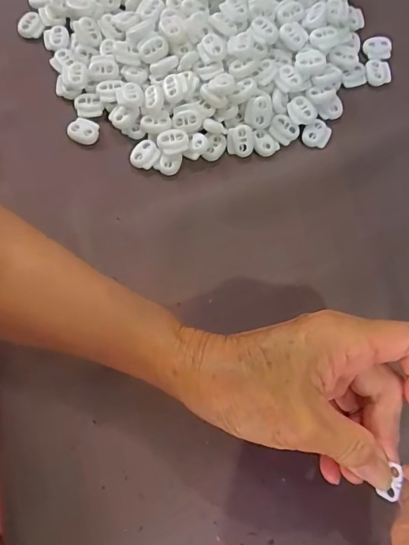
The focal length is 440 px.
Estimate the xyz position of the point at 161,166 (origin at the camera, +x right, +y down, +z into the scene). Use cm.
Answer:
(-3.0, -7.5, 31.2)

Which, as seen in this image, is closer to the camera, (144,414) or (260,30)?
(144,414)

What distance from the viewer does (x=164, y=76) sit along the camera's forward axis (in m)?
0.32

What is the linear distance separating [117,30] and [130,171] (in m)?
0.11

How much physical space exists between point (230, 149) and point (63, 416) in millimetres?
213

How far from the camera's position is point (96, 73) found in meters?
0.32

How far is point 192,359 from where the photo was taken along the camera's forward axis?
217 mm

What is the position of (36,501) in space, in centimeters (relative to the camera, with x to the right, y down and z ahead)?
(-10.1, 13.7, 25.9)

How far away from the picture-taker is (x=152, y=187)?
0.31 meters

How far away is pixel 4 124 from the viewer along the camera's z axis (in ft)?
1.08

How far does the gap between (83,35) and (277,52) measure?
14.7cm

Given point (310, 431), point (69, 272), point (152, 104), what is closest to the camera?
point (310, 431)

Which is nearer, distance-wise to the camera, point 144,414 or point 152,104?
point 144,414

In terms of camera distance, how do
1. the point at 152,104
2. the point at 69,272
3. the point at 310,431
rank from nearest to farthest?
the point at 310,431, the point at 69,272, the point at 152,104

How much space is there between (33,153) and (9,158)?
0.061 feet

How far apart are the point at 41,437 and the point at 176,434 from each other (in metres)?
0.08

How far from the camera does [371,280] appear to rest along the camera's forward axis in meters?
0.29

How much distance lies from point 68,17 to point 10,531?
0.36 m

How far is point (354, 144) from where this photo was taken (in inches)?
12.74

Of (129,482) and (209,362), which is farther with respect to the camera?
(129,482)

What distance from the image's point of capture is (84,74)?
0.33 meters

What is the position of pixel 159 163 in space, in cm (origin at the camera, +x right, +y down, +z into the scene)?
(-3.2, -7.8, 31.3)

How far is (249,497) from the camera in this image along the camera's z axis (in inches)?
10.07
